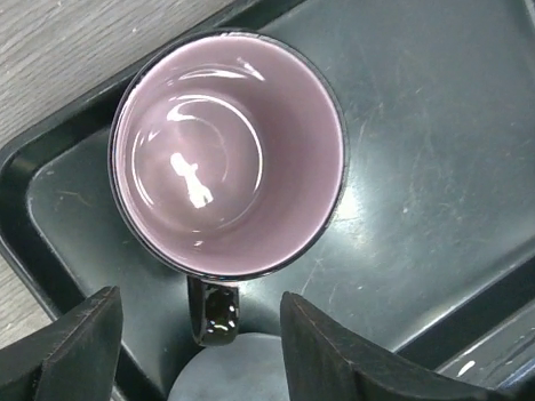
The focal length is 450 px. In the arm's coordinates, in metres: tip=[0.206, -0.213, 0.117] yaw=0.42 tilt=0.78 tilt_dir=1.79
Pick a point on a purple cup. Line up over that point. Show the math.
Purple cup: at (226, 150)
Where the gripper would land: (190, 285)
Error right in the picture ≈ 0.031 m
Error up in the picture ≈ 0.057 m
Picture right, in the arm's axes = (cos(yaw), sin(yaw)) = (cos(0.42), sin(0.42)) = (0.913, 0.408)
Picture up, in the arm's axes = (-sin(yaw), cos(yaw)) = (-0.408, 0.913)
Move = error right * picture right + error up * picture up = 0.031 * (0.913, 0.408) + 0.057 * (-0.408, 0.913) = (0.005, 0.065) m
Goal = tip + move = (0.206, -0.213) + (0.005, 0.065) = (0.211, -0.148) m
Distance to move = sqrt(0.005^2 + 0.065^2) = 0.065 m
Lined up to begin with (within 0.02 m)? 0.065 >= 0.02, so no
